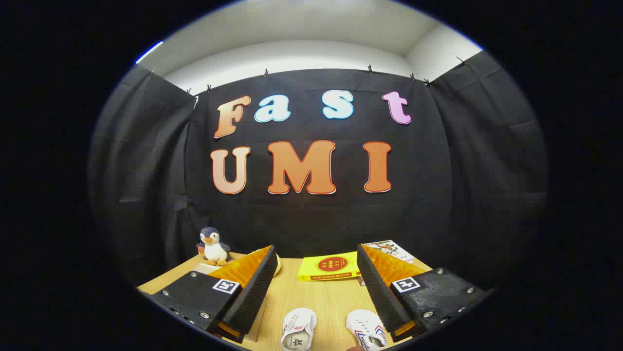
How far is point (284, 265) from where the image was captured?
24.89 inches

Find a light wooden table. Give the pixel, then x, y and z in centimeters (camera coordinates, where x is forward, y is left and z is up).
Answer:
(320, 297), at (39.8, -1.4, -44.1)

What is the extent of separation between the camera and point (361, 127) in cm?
81.7

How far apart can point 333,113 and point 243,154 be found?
584 mm

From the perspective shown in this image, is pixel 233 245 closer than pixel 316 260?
No

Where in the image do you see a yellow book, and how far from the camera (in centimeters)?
(328,266), 54.5 centimeters

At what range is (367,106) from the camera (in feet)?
2.69

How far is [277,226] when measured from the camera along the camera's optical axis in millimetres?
822

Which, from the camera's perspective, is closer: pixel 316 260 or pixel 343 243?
pixel 316 260

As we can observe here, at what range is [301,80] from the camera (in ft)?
2.78

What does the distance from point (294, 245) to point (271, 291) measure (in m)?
0.40

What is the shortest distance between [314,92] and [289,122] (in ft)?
0.91

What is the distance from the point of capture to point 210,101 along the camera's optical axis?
0.89 m

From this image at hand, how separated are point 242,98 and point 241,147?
16.99 inches

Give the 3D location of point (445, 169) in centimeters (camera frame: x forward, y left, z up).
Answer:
(78.5, -83.1, 8.9)

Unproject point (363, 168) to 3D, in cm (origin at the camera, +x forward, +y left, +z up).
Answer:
(80.7, -24.7, 7.7)

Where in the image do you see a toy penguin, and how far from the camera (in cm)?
(213, 246), 56.8 cm

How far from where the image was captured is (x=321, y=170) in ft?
2.67

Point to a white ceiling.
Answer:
(311, 19)

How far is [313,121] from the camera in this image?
830mm

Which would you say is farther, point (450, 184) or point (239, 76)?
point (239, 76)
